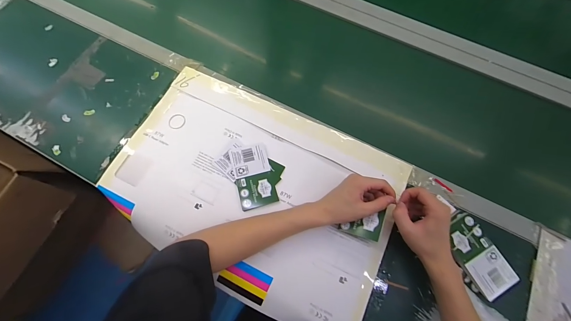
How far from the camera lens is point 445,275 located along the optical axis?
0.390 metres

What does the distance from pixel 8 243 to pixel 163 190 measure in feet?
2.345

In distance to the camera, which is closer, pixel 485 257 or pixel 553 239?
pixel 485 257

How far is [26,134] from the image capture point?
21.27 inches

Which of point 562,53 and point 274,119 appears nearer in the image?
point 274,119

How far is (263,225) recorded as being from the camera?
0.425 m

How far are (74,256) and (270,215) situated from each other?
1204 mm

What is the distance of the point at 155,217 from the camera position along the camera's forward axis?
47.9 centimetres

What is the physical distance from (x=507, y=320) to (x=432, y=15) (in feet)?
3.325

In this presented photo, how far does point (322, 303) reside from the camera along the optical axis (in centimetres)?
43.2

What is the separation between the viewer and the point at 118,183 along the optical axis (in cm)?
50.2

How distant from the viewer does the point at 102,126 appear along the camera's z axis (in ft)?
1.806

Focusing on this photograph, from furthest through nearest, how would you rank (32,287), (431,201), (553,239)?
1. (32,287)
2. (553,239)
3. (431,201)

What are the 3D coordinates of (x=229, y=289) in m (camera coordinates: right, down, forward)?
(-0.097, 0.225, 0.445)

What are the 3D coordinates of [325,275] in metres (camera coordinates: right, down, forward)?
(0.069, 0.200, 0.447)

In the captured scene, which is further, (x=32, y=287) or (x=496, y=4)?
(x=32, y=287)

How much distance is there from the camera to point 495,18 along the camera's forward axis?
901mm

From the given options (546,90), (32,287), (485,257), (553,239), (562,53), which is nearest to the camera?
(485,257)

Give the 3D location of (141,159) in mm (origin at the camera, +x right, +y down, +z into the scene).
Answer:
(-292, -1, 519)

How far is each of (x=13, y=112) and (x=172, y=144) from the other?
371 millimetres

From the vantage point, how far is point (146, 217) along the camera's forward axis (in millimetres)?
482

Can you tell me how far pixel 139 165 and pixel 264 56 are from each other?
99.3 cm

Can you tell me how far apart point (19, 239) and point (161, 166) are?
27.89 inches
